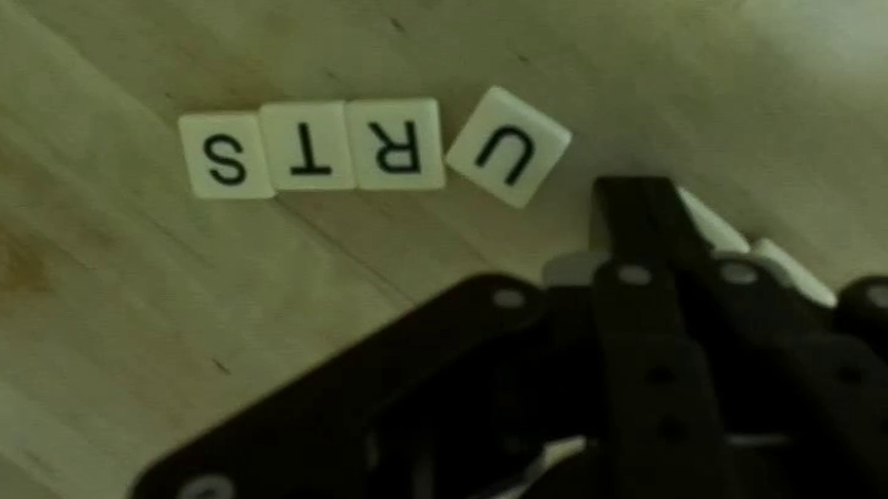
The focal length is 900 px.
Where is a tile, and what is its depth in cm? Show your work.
Location: (511, 144)
Opposite edges: (467, 122), (548, 173)
Apparent size = sqrt((548 - 467)^2 + (173 - 122)^2) = 96 px
Actual size ≈ 1.8 cm
Depth = focal length * actual size / apparent size = 900 * 1.8 / 96 = 16.9 cm
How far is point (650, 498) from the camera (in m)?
0.076
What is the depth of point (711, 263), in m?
0.131
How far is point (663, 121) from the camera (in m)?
0.168
